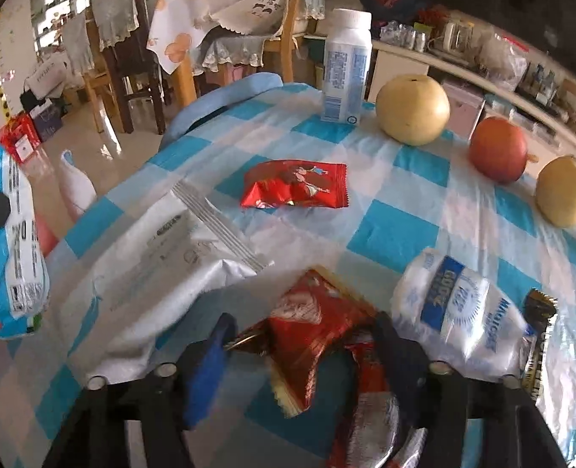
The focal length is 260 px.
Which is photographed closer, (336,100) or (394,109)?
(394,109)

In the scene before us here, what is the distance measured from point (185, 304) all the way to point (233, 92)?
31.6 cm

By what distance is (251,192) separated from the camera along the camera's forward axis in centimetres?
17.0

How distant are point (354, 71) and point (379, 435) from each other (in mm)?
286

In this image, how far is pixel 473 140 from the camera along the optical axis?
0.22m

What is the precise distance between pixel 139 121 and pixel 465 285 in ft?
5.95

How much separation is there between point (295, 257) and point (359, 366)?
75 mm

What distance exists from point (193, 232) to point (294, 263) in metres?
0.06

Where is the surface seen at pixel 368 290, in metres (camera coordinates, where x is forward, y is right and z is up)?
(0.141, 0.046, -0.032)

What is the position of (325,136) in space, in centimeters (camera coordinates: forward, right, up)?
(25.1, 3.7, 9.9)

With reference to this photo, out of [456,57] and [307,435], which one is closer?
[307,435]

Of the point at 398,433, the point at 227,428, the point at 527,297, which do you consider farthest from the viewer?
the point at 527,297

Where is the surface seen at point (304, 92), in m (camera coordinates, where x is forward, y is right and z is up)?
(0.343, 0.021, 0.208)

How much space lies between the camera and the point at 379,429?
0.08 metres

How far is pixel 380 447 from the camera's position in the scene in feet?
0.23

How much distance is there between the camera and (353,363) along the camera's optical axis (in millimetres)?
114

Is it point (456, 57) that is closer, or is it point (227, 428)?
point (227, 428)

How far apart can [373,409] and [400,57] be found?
49.83 inches

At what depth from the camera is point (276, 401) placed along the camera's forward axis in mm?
103

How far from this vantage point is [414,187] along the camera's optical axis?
0.20 meters

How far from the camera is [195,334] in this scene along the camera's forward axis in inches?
4.90

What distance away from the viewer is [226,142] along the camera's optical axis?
9.66 inches

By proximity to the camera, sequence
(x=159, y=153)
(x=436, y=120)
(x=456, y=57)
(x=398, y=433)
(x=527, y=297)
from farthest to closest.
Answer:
(x=456, y=57)
(x=159, y=153)
(x=436, y=120)
(x=527, y=297)
(x=398, y=433)
